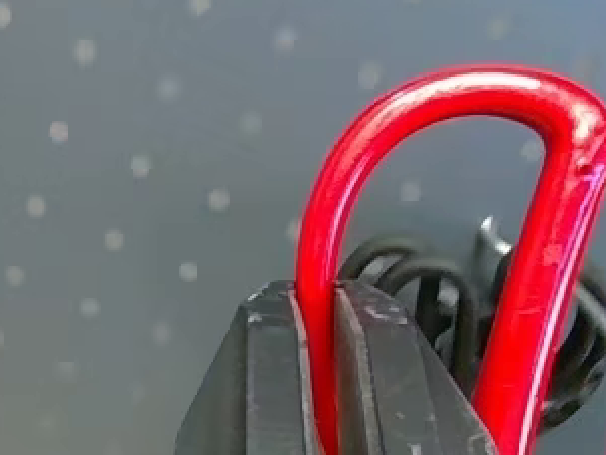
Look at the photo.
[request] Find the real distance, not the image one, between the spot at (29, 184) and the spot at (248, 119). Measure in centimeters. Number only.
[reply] 6.6
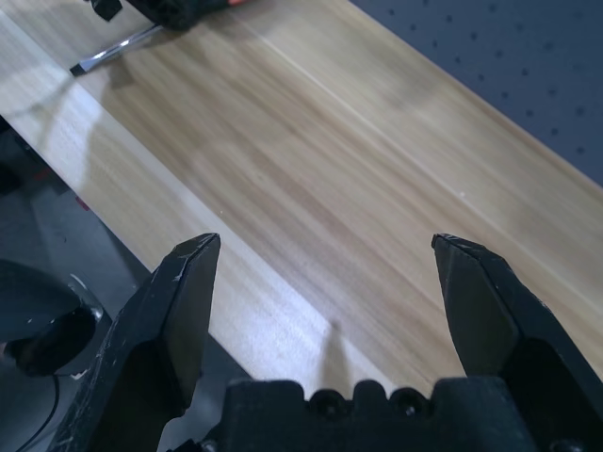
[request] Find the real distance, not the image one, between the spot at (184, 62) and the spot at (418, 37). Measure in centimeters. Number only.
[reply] 19.3
